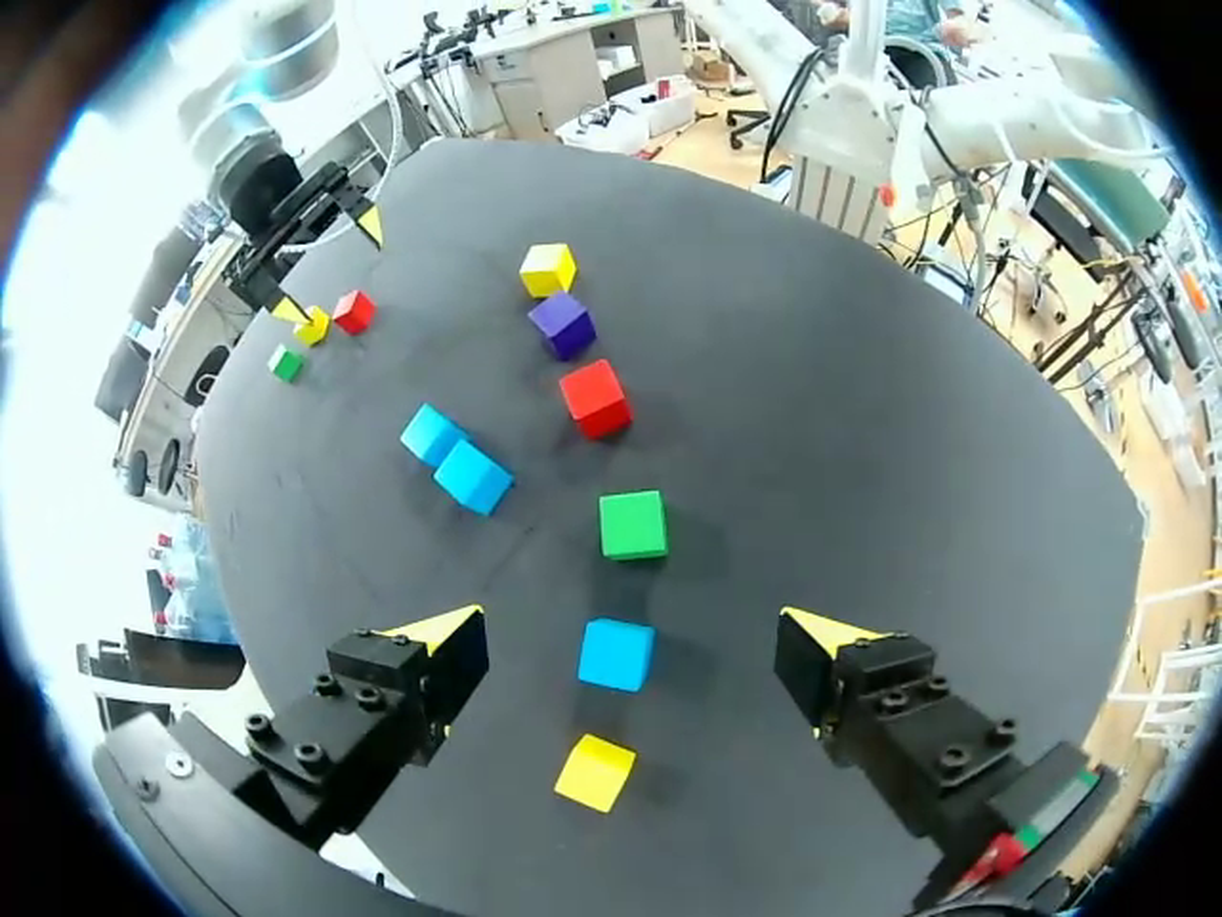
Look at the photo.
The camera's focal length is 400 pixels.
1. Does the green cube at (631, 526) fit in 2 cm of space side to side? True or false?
False
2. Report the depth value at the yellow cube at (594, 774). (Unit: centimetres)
15.5
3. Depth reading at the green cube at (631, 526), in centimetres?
19.5
